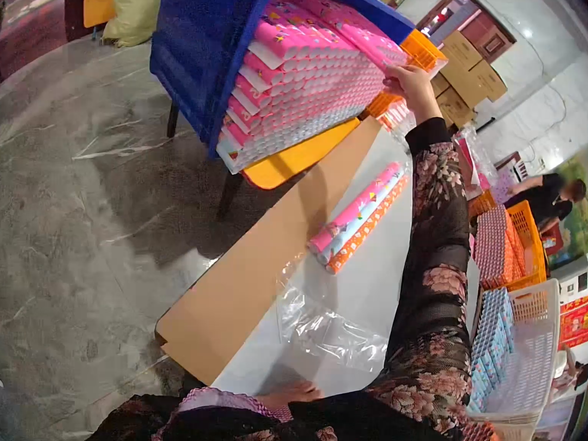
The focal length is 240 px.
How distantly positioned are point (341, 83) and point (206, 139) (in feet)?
1.128

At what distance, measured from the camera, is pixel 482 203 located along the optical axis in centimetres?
166.1

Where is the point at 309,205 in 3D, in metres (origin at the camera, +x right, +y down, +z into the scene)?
(0.033, -0.032, 0.513)

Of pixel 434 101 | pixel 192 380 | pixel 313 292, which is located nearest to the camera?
pixel 434 101

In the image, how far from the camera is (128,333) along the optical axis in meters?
0.605

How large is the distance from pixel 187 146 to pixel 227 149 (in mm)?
626

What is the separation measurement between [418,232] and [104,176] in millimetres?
1093

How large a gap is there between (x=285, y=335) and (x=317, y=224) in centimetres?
24.1

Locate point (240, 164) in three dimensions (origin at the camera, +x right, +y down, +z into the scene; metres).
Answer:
(-0.118, -0.123, 0.499)

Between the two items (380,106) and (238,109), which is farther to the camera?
(380,106)

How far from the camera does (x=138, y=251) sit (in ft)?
2.337

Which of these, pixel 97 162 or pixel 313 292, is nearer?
pixel 313 292

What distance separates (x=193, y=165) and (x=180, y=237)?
34.1 centimetres

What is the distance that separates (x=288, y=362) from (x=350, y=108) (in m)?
0.726

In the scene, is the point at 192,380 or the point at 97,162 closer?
the point at 192,380

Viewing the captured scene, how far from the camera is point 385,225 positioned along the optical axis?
1.900 ft

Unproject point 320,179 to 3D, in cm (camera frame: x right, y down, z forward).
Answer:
(6.4, -9.8, 55.6)

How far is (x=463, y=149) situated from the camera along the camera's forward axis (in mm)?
1561

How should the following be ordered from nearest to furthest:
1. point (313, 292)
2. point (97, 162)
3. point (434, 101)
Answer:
point (434, 101) → point (313, 292) → point (97, 162)

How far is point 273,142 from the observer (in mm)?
525

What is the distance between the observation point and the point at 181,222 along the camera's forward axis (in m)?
0.828

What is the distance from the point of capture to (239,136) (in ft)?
1.375

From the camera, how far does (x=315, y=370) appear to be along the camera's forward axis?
0.413 metres
